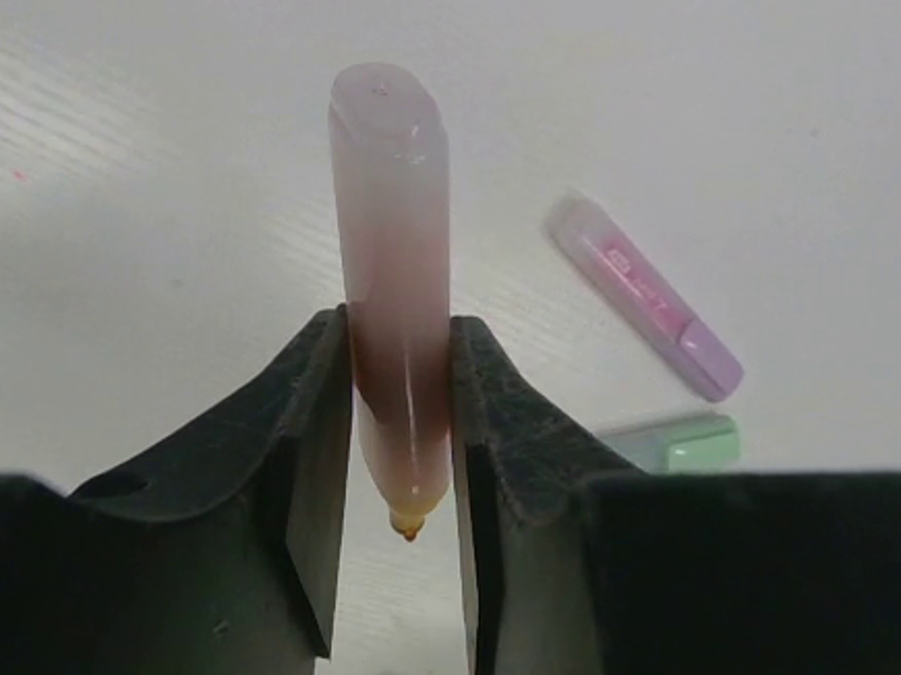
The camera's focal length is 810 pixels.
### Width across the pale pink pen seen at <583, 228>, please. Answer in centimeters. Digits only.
2.2

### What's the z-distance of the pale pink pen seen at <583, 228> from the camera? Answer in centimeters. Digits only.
34.1

